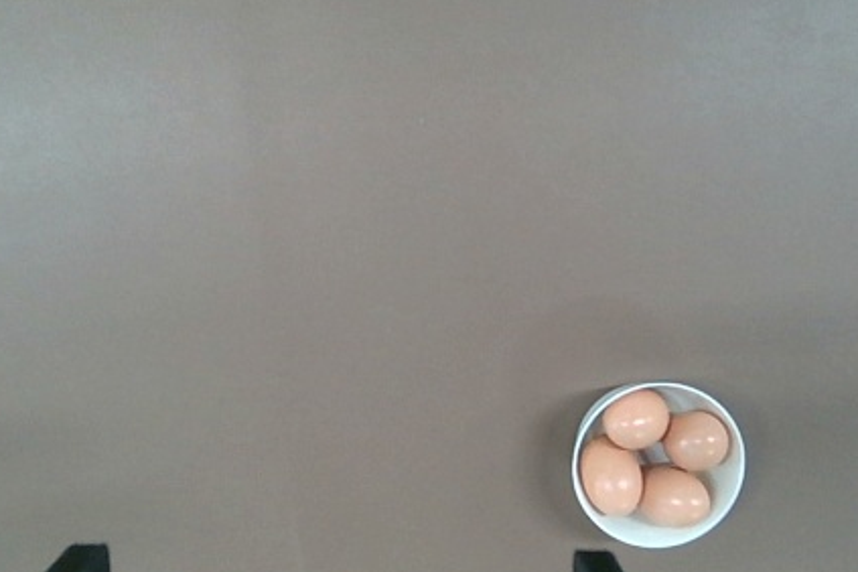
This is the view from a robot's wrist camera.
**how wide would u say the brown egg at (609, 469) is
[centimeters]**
4.1 cm

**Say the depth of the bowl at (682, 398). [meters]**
0.553 m

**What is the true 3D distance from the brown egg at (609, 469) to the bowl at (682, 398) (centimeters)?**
7.4 cm

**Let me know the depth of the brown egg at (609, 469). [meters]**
0.539 m

